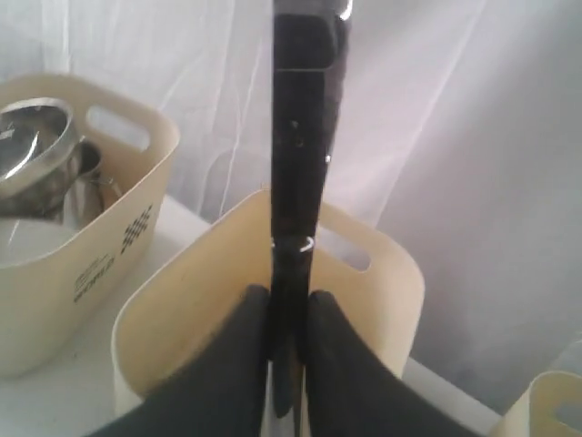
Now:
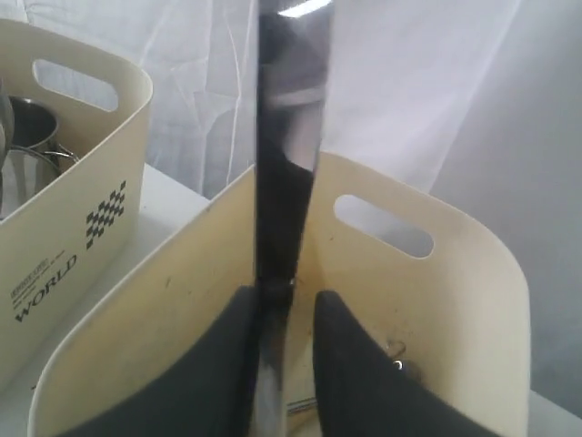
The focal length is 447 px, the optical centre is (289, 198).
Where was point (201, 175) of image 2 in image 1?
[200, 202]
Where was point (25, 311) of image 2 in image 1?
[79, 296]
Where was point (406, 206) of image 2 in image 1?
[352, 234]
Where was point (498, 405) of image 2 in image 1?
[395, 365]
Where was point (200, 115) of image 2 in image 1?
[205, 152]
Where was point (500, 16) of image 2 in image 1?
[424, 106]
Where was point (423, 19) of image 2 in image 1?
[373, 102]
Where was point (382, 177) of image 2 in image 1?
[337, 212]
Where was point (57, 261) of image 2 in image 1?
[103, 261]
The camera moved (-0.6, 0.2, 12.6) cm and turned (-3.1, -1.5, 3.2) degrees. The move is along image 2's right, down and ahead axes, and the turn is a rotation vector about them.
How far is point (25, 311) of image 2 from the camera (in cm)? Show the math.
Same point in image 1: (79, 296)
Lens distortion: small
Without the rotation = (79, 296) rotated by (3.1, 1.5, -3.2) degrees = (100, 281)
Disparity in x = 100 − 25 = 75 px
Pixels from centre = 100 − 289 = -189 px
Depth = (focal length × move right − pixels from centre × move ahead) / disparity = (447 × (-0.6) − (-189) × 12.6) / 75 = (-268.2 − (-2381.4)) / 75 = 2113.2 / 75 = 28.2 cm
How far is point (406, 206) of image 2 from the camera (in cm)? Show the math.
Same point in image 1: (352, 234)
Lens distortion: small
Without the rotation = (352, 234) rotated by (3.1, 1.5, -3.2) degrees = (365, 206)
Disparity in x = 365 − 406 = -41 px
Pixels from centre = 365 − 289 = 76 px
Depth = (focal length × move right − pixels from centre × move ahead) / disparity = (447 × (-0.6) − 76 × 12.6) / (-41) = (-268.2 − 957.6) / (-41) = -1225.8 / (-41) = 29.9 cm
